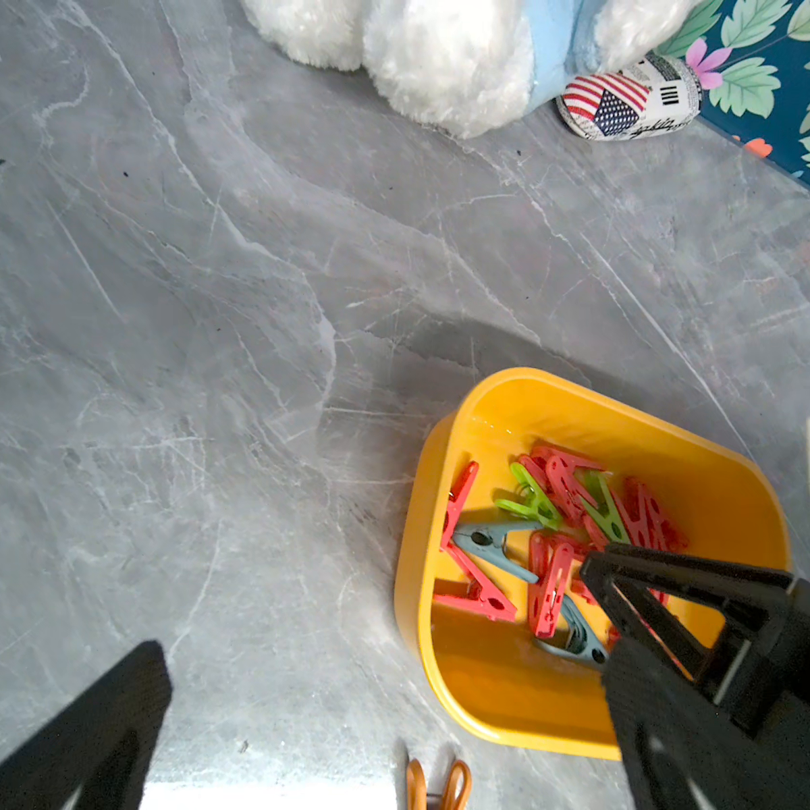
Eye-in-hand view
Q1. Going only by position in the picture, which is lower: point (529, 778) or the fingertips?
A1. In the picture, point (529, 778) appears lower than the fingertips.

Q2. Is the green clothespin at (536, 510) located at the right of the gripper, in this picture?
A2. Yes

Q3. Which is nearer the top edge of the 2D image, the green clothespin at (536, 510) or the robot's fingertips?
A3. The green clothespin at (536, 510) is nearer the top of the 2D image than the robot's fingertips.

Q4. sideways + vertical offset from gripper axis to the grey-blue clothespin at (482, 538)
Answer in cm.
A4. It's 5.1 centimetres to the right and 10.0 centimetres down in the gripper's frame.

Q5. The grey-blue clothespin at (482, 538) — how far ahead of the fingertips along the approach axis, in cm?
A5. 14.7 centimetres more.

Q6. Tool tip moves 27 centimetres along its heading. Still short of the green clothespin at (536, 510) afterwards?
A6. No

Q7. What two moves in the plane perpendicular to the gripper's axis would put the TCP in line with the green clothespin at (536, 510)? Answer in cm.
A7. The in-plane displacement from the gripper axis to the green clothespin at (536, 510) amounts to 8.8 centimetres to the right and 9.5 centimetres down.

